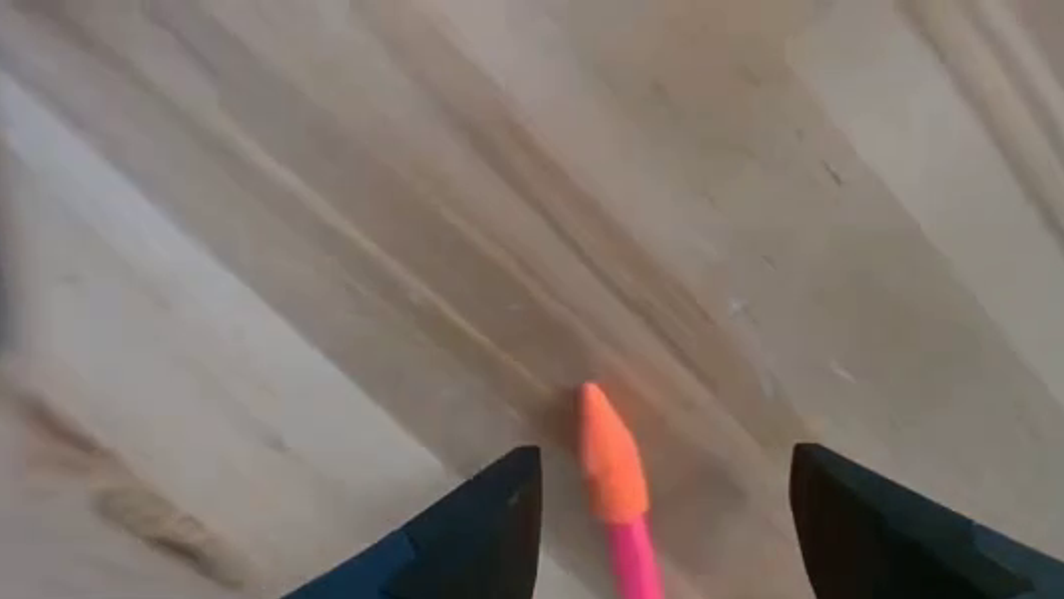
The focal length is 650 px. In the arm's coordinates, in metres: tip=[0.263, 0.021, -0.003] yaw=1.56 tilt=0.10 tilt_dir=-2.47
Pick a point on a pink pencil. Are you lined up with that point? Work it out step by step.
Pink pencil: at (631, 538)
Where the gripper would land: (676, 449)
Gap right in the picture ≈ -0.008 m
Gap up in the picture ≈ -0.016 m
Picture right, in the arm's axes = (cos(yaw), sin(yaw)) = (cos(1.56), sin(1.56)) = (0.011, 1.000)
Picture up, in the arm's axes = (-sin(yaw), cos(yaw)) = (-1.000, 0.011)
Move = gap right · picture right + gap up · picture up = -0.008 · (0.011, 1.000) + (-0.016) · (-1.000, 0.011) = (0.016, -0.008) m
Goal = tip + move = (0.263, 0.021) + (0.016, -0.008) = (0.279, 0.013) m
Length of the move = √(0.016² + (-0.008)²) = 0.018 m
Lined up (within 0.02 m)? 0.018 < 0.02, so yes
